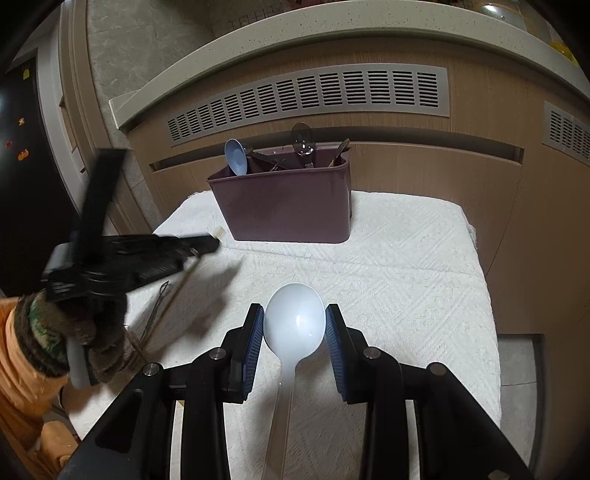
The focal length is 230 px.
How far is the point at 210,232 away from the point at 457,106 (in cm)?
44.2

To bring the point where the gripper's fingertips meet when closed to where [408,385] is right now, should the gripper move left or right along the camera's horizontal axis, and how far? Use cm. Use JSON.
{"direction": "right", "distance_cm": 3.7}

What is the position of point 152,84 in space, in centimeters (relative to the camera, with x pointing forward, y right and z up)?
(32.2, -30.8, 36.1)

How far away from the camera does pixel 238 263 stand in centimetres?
29.1

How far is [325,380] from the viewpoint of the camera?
0.161 meters

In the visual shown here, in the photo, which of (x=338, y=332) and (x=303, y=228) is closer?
(x=338, y=332)

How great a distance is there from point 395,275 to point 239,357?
0.199 metres

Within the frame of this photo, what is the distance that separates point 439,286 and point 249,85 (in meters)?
0.406

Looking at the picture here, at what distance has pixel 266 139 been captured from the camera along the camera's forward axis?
0.381 meters

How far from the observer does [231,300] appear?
0.245 meters

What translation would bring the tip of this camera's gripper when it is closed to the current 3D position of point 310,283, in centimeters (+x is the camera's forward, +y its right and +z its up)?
(11.3, 1.7, 0.0)

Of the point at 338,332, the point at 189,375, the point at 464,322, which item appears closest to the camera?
the point at 189,375

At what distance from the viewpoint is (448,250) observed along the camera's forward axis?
23.2cm

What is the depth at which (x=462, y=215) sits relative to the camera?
277 mm

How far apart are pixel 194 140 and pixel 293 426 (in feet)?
1.720

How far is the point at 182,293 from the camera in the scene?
266 millimetres

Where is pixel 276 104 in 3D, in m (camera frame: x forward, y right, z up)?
(0.322, -0.029, 0.242)

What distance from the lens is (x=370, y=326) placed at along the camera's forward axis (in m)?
0.189

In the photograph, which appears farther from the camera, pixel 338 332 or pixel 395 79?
pixel 395 79

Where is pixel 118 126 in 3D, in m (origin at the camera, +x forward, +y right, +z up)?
(0.436, -0.510, 0.358)

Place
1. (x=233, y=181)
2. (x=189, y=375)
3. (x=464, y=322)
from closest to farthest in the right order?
(x=189, y=375) → (x=464, y=322) → (x=233, y=181)

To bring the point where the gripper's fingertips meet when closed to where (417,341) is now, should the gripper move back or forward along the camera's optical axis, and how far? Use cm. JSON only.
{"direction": "forward", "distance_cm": 3.5}

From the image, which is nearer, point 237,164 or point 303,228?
point 303,228

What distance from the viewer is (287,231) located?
0.294m

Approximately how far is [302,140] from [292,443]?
0.330 m

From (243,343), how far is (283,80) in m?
0.369

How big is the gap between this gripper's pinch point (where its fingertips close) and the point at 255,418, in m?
0.103
